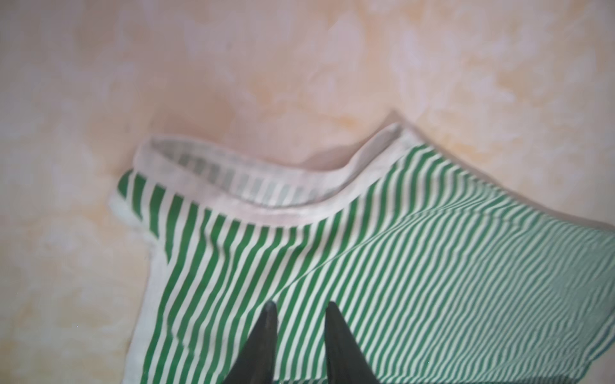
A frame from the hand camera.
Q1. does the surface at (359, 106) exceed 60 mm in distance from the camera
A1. Yes

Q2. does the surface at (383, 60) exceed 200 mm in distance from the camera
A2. No

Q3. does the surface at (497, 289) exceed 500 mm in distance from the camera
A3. No

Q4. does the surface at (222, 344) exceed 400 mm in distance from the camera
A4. No

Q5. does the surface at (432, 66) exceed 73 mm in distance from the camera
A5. Yes

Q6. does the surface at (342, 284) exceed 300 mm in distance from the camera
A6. No

